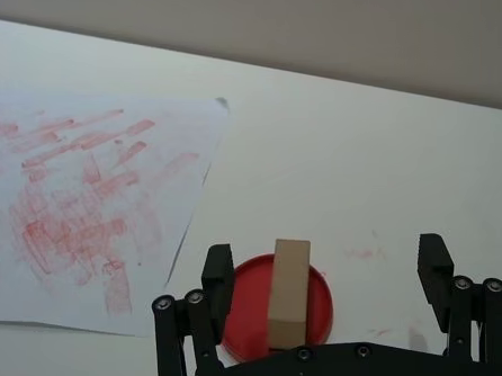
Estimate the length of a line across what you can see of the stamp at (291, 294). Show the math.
Real span ~ 1.9 cm
Opposite edges: (271, 293), (308, 295)
Apparent span = sqrt((308 - 271)**2 + (295 - 293)**2) = 37 px
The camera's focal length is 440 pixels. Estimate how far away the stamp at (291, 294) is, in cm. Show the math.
Distance = focal length * real span / apparent span = 440 * 1.9 / 37 = 22.6 cm
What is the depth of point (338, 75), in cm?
43.6
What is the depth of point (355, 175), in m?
0.335
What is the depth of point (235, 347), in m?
0.239
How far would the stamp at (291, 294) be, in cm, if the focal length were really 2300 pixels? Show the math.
Distance = focal length * real span / apparent span = 2300 * 1.9 / 37 = 118.1 cm
